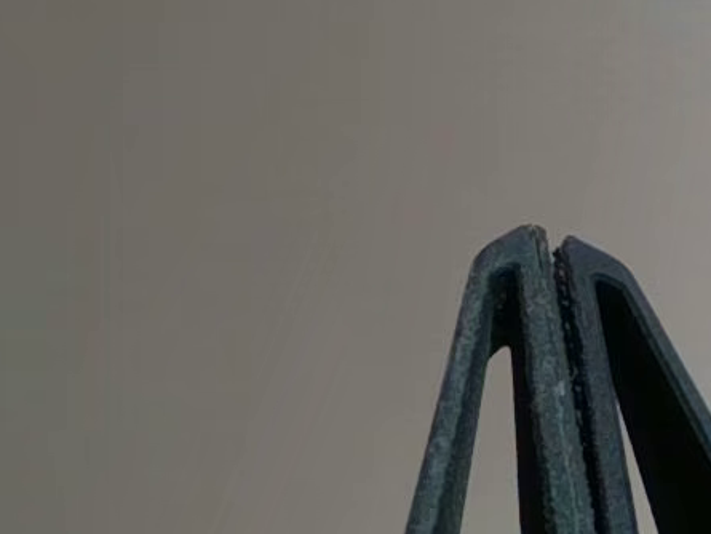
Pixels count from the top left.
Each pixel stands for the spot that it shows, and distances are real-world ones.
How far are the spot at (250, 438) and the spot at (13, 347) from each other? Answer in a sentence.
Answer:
Between the spot at (250, 438) and the spot at (13, 347), the distance is 12.2 centimetres.
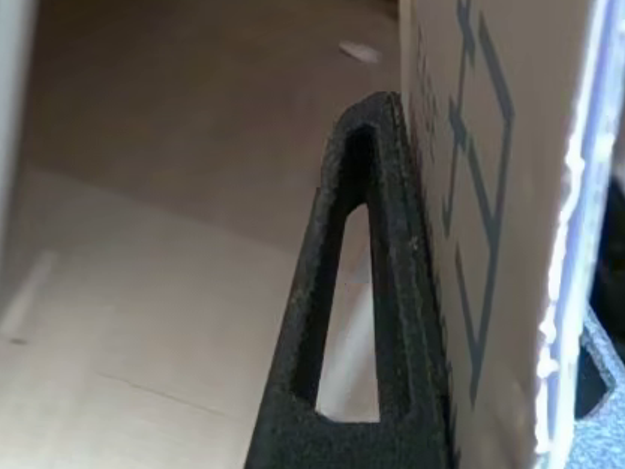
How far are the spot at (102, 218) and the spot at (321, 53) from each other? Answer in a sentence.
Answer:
Between the spot at (102, 218) and the spot at (321, 53), the distance is 61.7 centimetres.
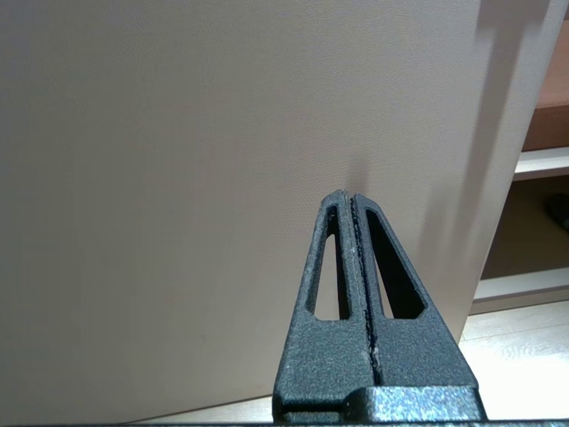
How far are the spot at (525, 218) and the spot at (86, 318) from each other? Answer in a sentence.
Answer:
Between the spot at (525, 218) and the spot at (86, 318), the distance is 105.2 centimetres.
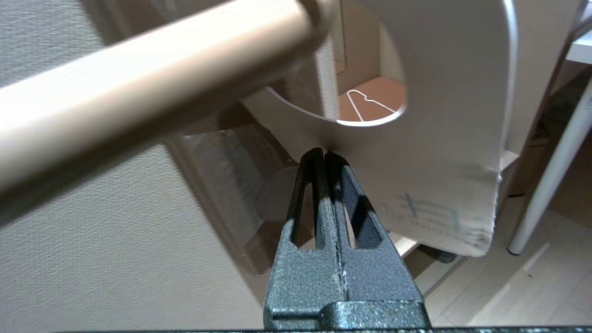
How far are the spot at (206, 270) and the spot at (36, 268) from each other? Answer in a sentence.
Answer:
Between the spot at (206, 270) and the spot at (36, 268), the distance is 8.4 centimetres.
